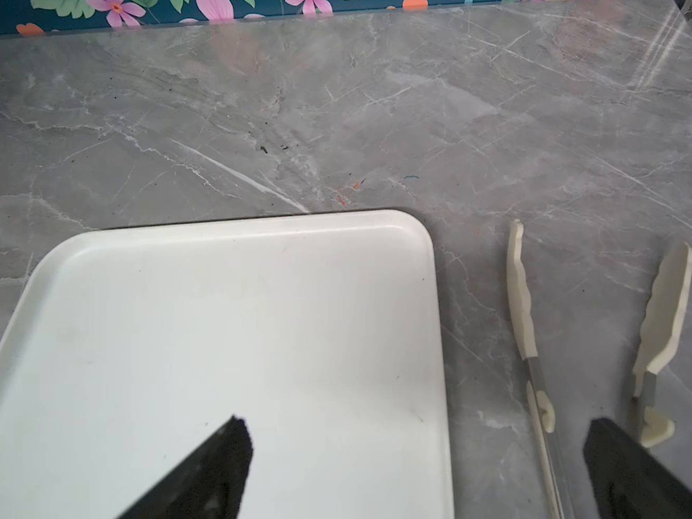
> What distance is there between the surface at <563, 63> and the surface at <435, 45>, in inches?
Best guess: 5.4 inches.
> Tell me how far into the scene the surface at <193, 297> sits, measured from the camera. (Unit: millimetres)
Somewhere near 297 millimetres.
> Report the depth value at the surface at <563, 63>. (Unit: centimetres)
It's roughly 32.1 centimetres from the lens.
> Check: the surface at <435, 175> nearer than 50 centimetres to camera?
yes
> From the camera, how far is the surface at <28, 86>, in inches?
18.0 inches or so.
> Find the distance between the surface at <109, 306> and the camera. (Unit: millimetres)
310 millimetres.
